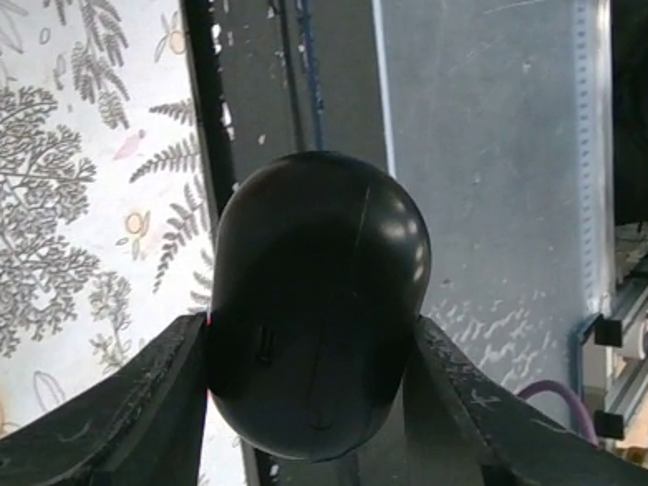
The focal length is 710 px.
The range from the camera to point (x=234, y=385) is 5.2 inches.
Given point (x=307, y=97) and point (x=469, y=136), the farther one from the lens is point (x=469, y=136).
The depth of point (x=173, y=380) is 4.2 inches.
From the lens, point (x=378, y=131) is about 15.3 inches away.
Comparing how far point (x=562, y=138) and point (x=241, y=417) are from the camera, the nearer is point (x=241, y=417).
